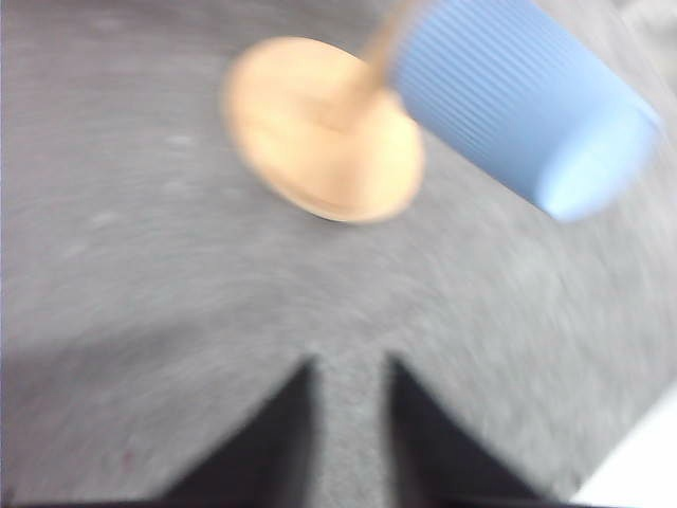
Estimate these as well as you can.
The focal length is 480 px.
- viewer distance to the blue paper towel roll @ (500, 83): 18.7 centimeters.
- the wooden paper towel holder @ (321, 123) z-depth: 33.2 centimeters.
